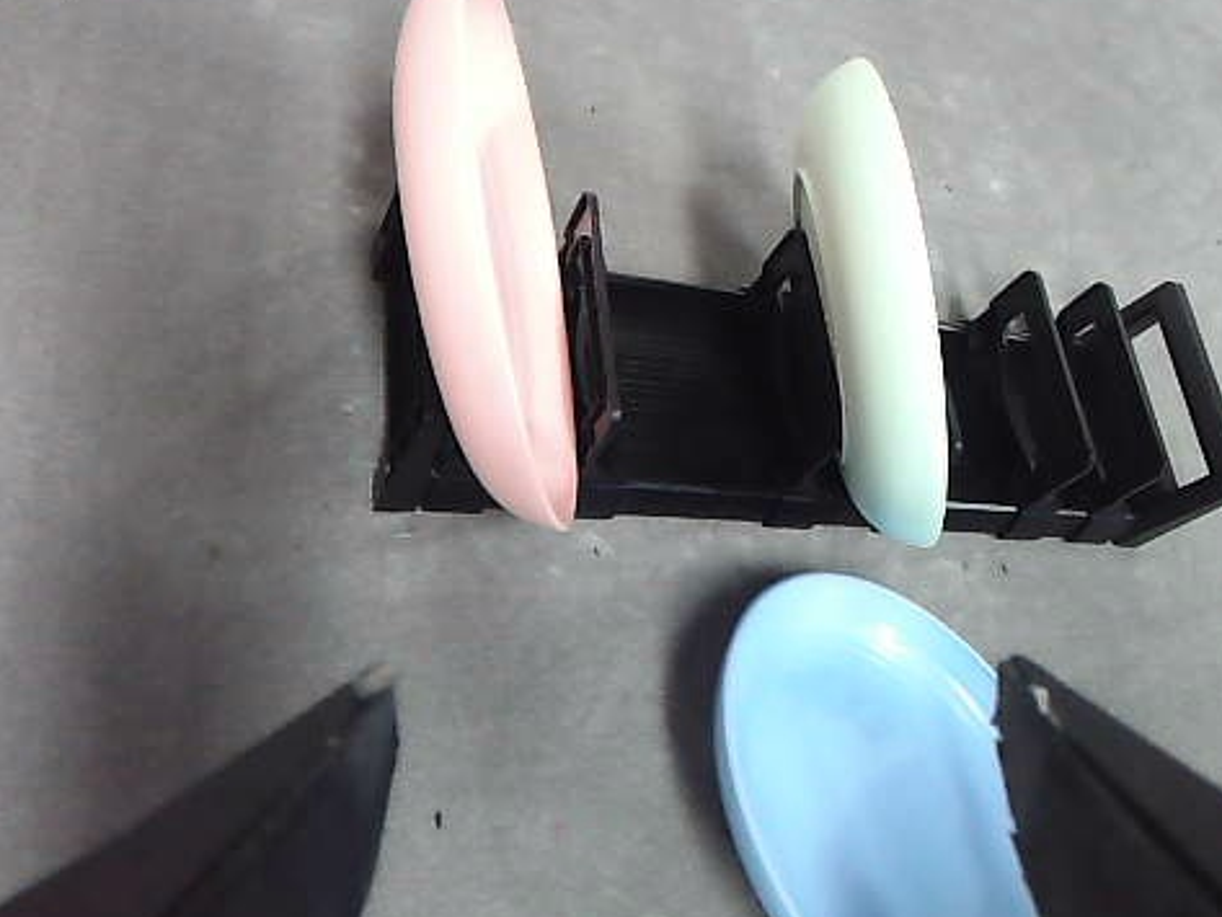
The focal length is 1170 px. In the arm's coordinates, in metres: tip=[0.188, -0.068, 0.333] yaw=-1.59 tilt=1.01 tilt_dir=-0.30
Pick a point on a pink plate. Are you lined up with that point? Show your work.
Pink plate: pixel (486, 262)
Where the gripper would land, going straight down: below the picture
Error right in the picture ≈ -0.003 m
Error up in the picture ≈ 0.173 m
Picture right, in the arm's axes = (cos(yaw), sin(yaw)) = (cos(-1.59), sin(-1.59)) = (-0.019, -1.000)
Picture up, in the arm's axes = (-sin(yaw), cos(yaw)) = (1.000, -0.019)
Move = error right × picture right + error up × picture up = -0.003 × (-0.019, -1.000) + 0.173 × (1.000, -0.019) = (0.173, 0.000) m
Goal = tip + move = (0.188, -0.068) + (0.173, 0.000) = (0.361, -0.068) m
Distance to move = √(0.173² + 0.000²) = 0.173 m
Lined up (within 0.02 m)? 0.173 ≥ 0.02, so no
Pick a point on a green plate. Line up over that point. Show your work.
Green plate: pixel (874, 288)
Where the gripper would land, going straight down: below the picture
Error right in the picture ≈ 0.126 m
Error up in the picture ≈ 0.209 m
Picture right, in the arm's axes = (cos(yaw), sin(yaw)) = (cos(-1.59), sin(-1.59)) = (-0.019, -1.000)
Picture up, in the arm's axes = (-sin(yaw), cos(yaw)) = (1.000, -0.019)
Move = error right × picture right + error up × picture up = 0.126 × (-0.019, -1.000) + 0.209 × (1.000, -0.019) = (0.207, -0.130) m
Goal = tip + move = (0.188, -0.068) + (0.207, -0.130) = (0.395, -0.198) m
Distance to move = √(0.207² + (-0.130)²) = 0.244 m
Lined up before the move (within 0.02 m)? 0.244 ≥ 0.02, so no
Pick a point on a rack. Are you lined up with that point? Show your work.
Rack: pixel (680, 391)
Where the gripper would land, going straight down: below the picture
Error right in the picture ≈ 0.119 m
Error up in the picture ≈ 0.262 m
Picture right, in the arm's axes = (cos(yaw), sin(yaw)) = (cos(-1.59), sin(-1.59)) = (-0.019, -1.000)
Picture up, in the arm's axes = (-sin(yaw), cos(yaw)) = (1.000, -0.019)
Move = error right × picture right + error up × picture up = 0.119 × (-0.019, -1.000) + 0.262 × (1.000, -0.019) = (0.260, -0.124) m
Goal = tip + move = (0.188, -0.068) + (0.260, -0.124) = (0.448, -0.192) m
Distance to move = √(0.260² + (-0.124)²) = 0.288 m
Lined up (within 0.02 m)? 0.288 ≥ 0.02, so no
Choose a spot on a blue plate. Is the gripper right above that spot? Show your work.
Blue plate: pixel (874, 791)
Where the gripper would land, going straight down: below the picture
Error right in the picture ≈ 0.216 m
Error up in the picture ≈ 0.099 m
Picture right, in the arm's axes = (cos(yaw), sin(yaw)) = (cos(-1.59), sin(-1.59)) = (-0.019, -1.000)
Picture up, in the arm's axes = (-sin(yaw), cos(yaw)) = (1.000, -0.019)
Move = error right × picture right + error up × picture up = 0.216 × (-0.019, -1.000) + 0.099 × (1.000, -0.019) = (0.095, -0.218) m
Goal = tip + move = (0.188, -0.068) + (0.095, -0.218) = (0.283, -0.286) m
Distance to move = √(0.095² + (-0.218)²) = 0.238 m
Lined up (within 0.02 m)? 0.238 ≥ 0.02, so no
